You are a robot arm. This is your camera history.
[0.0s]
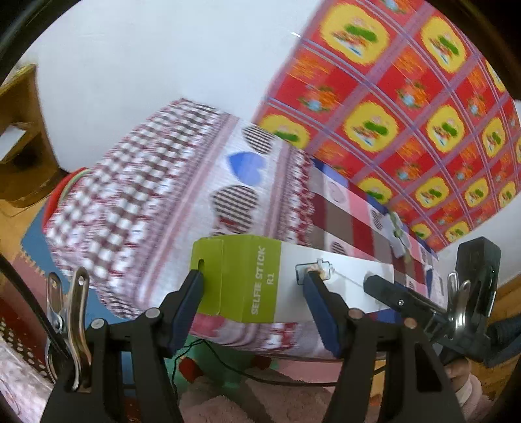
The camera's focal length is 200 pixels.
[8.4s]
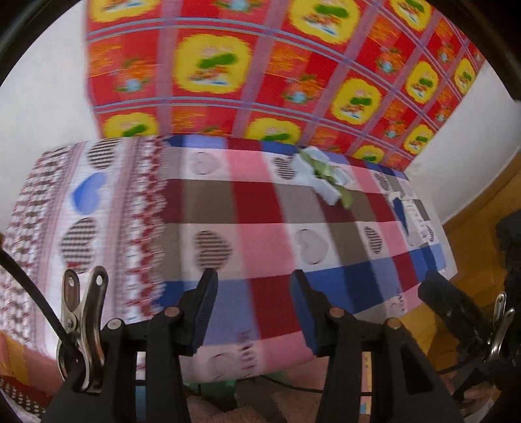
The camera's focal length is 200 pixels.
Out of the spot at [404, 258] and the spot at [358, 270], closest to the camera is the spot at [358, 270].
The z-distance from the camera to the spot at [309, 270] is 268 mm.
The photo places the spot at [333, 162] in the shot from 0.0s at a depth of 440 mm.
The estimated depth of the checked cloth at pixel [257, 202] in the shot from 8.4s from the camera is 306 mm.
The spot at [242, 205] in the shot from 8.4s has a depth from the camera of 296 mm.
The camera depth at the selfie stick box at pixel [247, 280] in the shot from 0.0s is 102 mm.
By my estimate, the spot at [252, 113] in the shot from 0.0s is 388 mm from the camera.
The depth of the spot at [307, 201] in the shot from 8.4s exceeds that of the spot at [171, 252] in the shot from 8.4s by 98 mm.
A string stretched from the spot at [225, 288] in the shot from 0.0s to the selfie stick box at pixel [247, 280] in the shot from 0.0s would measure 15 mm.
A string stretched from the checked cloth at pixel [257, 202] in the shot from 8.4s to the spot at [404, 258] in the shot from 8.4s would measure 332 mm.
